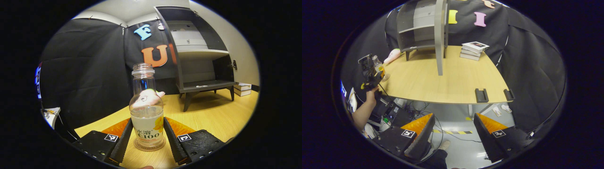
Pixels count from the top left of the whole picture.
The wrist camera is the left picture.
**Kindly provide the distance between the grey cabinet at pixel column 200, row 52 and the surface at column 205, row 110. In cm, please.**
Taking depth into account, the grey cabinet at pixel column 200, row 52 and the surface at column 205, row 110 are 33.7 cm apart.

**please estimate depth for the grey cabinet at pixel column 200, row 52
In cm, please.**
The estimated depth of the grey cabinet at pixel column 200, row 52 from the camera is 26.9 cm.

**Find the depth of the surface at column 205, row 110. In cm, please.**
The surface at column 205, row 110 is at a depth of 30.5 cm.

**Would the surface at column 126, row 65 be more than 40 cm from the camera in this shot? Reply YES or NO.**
YES

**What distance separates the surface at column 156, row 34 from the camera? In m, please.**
The surface at column 156, row 34 has a depth from the camera of 0.731 m.

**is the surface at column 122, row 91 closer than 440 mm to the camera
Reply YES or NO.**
NO

